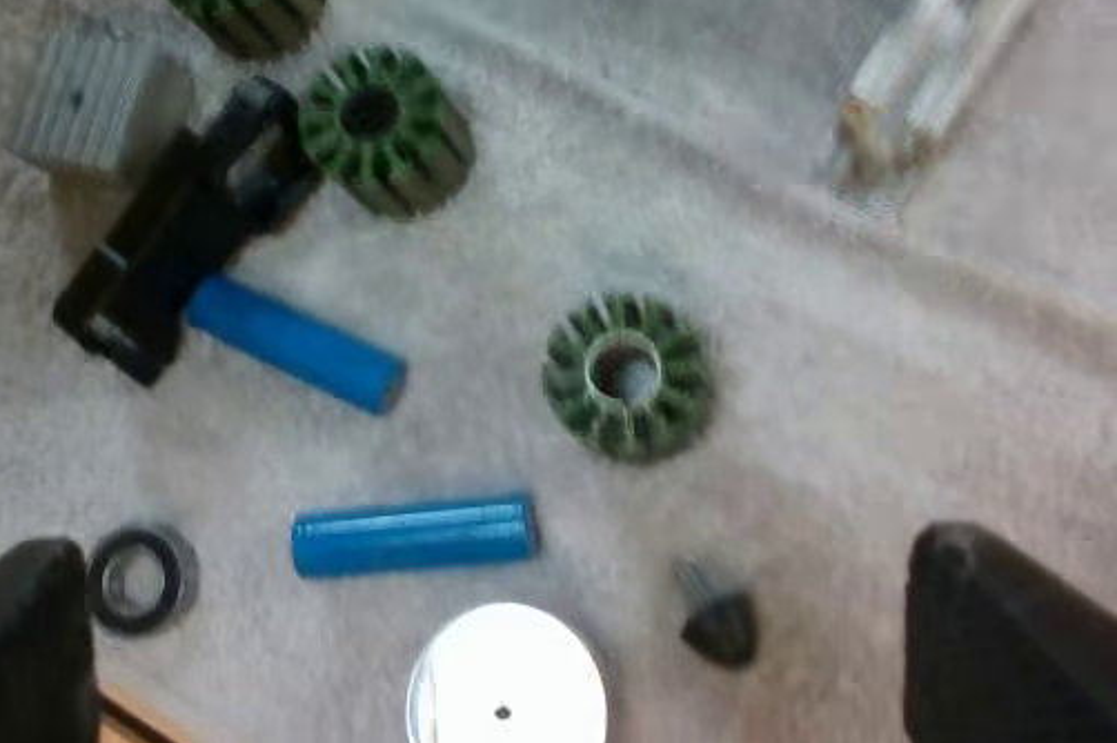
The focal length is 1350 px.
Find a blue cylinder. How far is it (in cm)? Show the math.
Position in the image: (472, 530)
Edge pixels: (291, 547), (535, 526)
Size in pixels = sqrt((535 - 291)^2 + (547 - 526)^2) = 245 px
True size ≈ 6.5 cm
Distance = focal length * true size / size in pixels = 1350 * 6.5 / 245 = 35.8 cm
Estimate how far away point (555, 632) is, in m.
0.32
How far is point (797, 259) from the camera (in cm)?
35.7
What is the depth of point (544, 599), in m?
0.35
